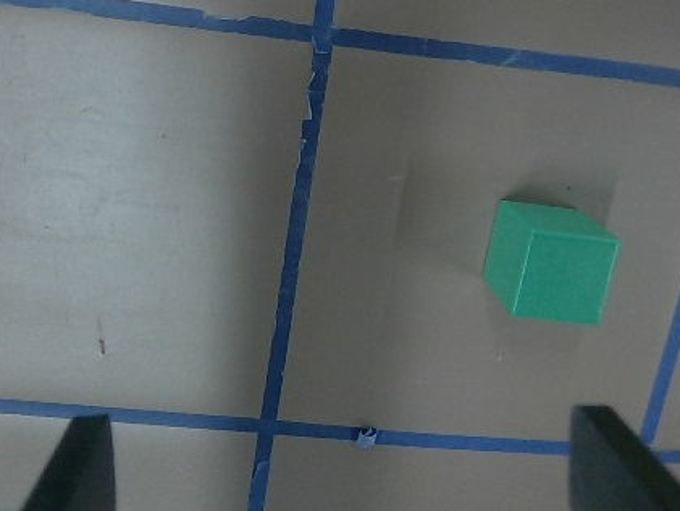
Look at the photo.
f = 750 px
Give me the width of the green cube located at (548, 261), please. Give it in cm. 6.7 cm
Depth to the green cube located at (548, 261), please. Give it in cm. 38.4 cm
